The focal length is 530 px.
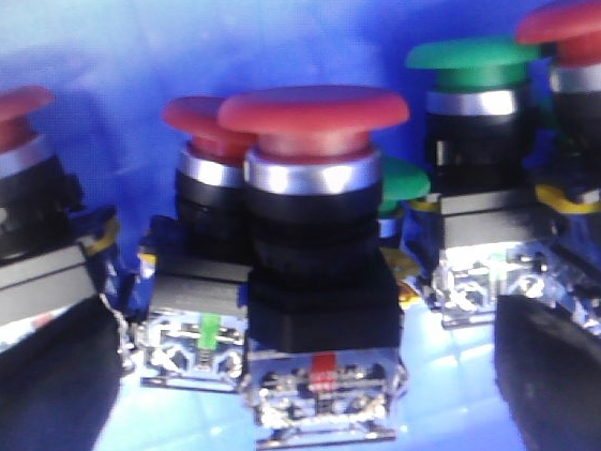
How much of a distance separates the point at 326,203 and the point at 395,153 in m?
0.067

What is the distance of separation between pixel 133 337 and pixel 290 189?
69 millimetres

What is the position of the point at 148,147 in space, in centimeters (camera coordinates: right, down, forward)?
(-4.5, -2.3, 15.7)

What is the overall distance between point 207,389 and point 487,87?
4.29 inches

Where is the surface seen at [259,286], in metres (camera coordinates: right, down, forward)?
(-0.009, 0.013, 0.116)

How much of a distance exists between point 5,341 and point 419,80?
135 millimetres

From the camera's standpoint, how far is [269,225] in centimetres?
11.0

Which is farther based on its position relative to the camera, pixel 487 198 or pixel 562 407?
pixel 487 198

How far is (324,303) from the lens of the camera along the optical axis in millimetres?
110

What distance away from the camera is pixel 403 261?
0.133m

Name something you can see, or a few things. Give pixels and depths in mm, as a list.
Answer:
- red button (312, 118): 98 mm

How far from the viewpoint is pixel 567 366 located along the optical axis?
91 millimetres

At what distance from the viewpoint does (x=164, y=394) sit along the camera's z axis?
0.179 meters

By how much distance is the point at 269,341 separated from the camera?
11.4cm

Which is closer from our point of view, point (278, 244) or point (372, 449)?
point (278, 244)

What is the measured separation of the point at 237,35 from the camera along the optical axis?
0.151 meters

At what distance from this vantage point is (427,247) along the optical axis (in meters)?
0.150

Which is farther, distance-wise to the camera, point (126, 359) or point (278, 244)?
point (126, 359)
